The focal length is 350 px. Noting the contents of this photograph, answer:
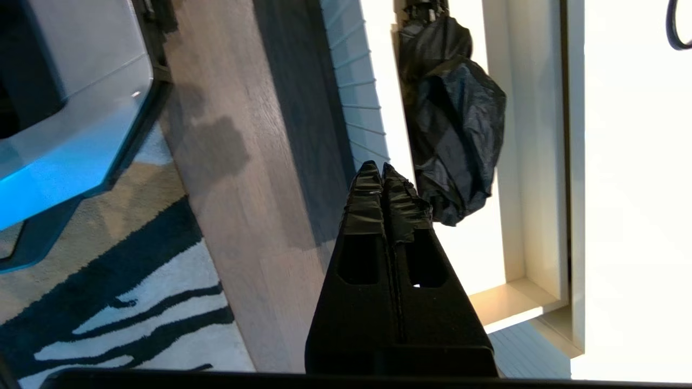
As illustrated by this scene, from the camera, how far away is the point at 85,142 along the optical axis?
38.0cm

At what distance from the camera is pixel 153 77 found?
0.378 metres

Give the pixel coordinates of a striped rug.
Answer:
(108,302)

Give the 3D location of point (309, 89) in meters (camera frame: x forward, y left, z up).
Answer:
(0.655, 0.071, 0.199)

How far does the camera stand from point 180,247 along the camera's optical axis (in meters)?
0.667

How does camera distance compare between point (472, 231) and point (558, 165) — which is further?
point (472, 231)

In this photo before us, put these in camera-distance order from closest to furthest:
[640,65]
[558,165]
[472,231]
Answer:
[640,65] < [558,165] < [472,231]

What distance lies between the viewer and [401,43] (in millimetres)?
352

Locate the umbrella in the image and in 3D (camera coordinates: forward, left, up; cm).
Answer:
(457,124), at (32.0, -10.1, 6.5)

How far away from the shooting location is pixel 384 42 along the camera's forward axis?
0.257 m

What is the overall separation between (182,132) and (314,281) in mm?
398

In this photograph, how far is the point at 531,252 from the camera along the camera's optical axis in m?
0.472

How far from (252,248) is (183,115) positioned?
28.3 cm

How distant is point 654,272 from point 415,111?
33.1 cm

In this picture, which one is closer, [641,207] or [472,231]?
[641,207]

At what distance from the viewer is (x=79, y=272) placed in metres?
0.634

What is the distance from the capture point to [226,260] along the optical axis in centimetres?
69.7

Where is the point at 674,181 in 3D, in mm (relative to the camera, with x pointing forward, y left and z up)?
(360, -342, 15)

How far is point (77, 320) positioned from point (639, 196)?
896 millimetres
